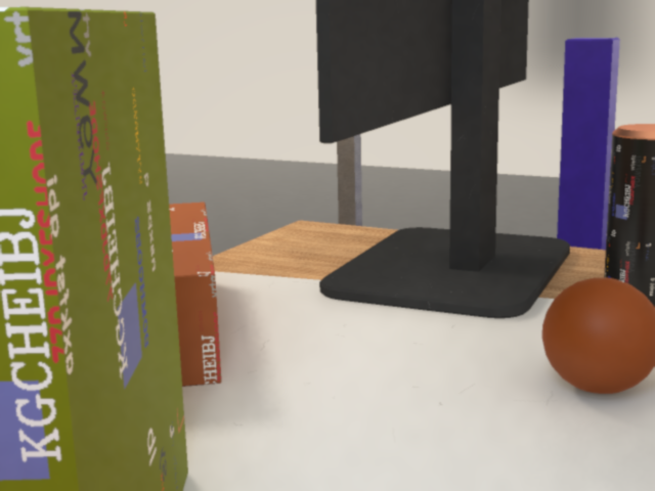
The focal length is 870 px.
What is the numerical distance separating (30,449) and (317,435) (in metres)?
0.242

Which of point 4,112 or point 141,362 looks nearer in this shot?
point 4,112

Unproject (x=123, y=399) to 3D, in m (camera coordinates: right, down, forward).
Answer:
(-0.070, 0.053, 0.298)

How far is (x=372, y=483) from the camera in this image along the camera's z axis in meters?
0.416

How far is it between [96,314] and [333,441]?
22.1 cm

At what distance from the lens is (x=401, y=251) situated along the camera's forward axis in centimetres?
78.9

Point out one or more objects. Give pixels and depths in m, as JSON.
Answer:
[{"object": "ball", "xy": [601, 336], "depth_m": 0.474}, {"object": "monitor", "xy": [410, 78], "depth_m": 0.610}]

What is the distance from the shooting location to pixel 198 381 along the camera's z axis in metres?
0.532

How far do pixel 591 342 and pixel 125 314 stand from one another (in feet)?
0.903

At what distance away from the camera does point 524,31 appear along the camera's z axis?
2.999 feet

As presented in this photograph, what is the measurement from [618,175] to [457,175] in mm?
133

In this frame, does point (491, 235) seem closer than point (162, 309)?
No

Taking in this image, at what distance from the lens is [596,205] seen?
2.077 meters

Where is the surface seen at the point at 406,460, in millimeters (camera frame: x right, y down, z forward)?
(40, 108, 437)

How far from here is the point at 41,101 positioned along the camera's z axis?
220 millimetres

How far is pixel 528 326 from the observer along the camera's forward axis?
2.031ft

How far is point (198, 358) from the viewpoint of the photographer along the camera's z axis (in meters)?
0.529

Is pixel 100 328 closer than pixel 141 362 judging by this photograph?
Yes
